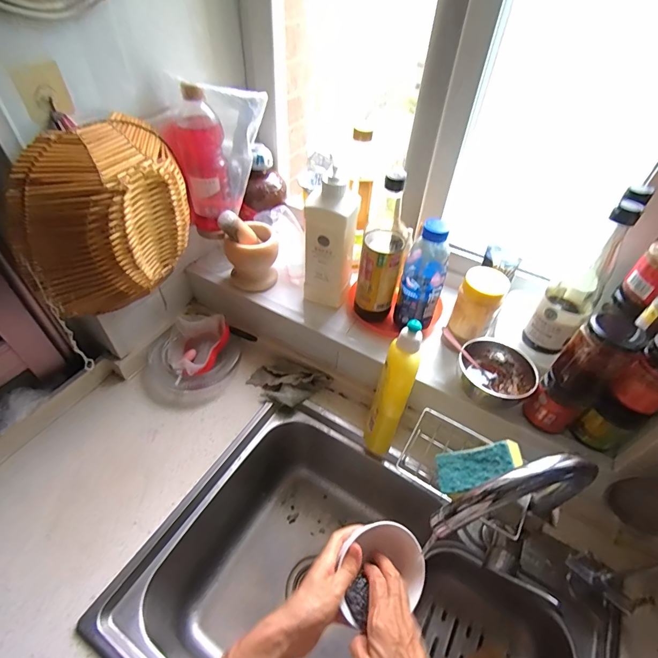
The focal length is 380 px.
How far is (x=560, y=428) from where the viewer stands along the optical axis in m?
0.562

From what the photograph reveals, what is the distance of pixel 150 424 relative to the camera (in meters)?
0.700

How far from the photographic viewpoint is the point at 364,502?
0.818 m

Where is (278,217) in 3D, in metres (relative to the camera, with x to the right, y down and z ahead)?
(-0.102, -0.225, 0.773)

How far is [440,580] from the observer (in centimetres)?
63.0

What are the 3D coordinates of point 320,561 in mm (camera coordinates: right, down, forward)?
(-10, 268, 440)

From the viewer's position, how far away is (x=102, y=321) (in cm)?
68.8

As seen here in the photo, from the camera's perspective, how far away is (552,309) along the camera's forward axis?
0.570 metres

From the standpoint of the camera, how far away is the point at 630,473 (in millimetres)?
502

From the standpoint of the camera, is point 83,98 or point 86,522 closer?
point 86,522

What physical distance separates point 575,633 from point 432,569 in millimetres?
202

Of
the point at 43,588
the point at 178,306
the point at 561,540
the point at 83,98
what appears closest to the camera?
the point at 43,588

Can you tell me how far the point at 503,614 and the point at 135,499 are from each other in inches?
23.83

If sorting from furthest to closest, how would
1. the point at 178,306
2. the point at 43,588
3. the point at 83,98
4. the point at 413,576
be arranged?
the point at 83,98
the point at 178,306
the point at 43,588
the point at 413,576

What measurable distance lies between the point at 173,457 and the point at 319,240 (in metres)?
0.451

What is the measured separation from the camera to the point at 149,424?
0.699m

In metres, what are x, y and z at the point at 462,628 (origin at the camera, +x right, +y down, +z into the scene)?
(0.206, 0.464, 0.591)

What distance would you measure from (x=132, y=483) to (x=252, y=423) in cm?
21.5

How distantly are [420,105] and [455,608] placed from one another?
32.12 inches

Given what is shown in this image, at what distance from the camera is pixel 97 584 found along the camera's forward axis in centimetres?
52.7

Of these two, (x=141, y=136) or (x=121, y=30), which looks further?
(x=121, y=30)

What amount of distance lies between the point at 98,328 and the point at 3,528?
0.330 meters

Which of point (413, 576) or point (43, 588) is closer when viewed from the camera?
point (413, 576)
